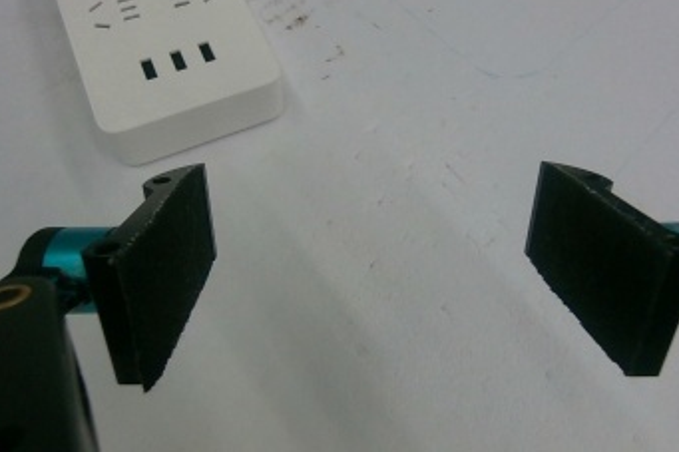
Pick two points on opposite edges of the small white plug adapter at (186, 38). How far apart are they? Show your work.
Physical size ≈ 8.5 cm
Edges: (80, 74), (252, 17)
Size in the image = √((252 - 80)² + (74 - 17)²) = 181 px
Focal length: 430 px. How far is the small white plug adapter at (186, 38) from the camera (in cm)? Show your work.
Distance from the camera = focal length × physical size / size in the image = 430 × 8.5 / 181 = 20.2 cm
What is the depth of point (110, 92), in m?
0.194
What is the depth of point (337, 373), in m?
0.184
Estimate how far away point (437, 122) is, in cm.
23.9
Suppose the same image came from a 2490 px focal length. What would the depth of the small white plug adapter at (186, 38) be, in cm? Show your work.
Distance from the camera = focal length × physical size / size in the image = 2490 × 8.5 / 181 = 116.9 cm
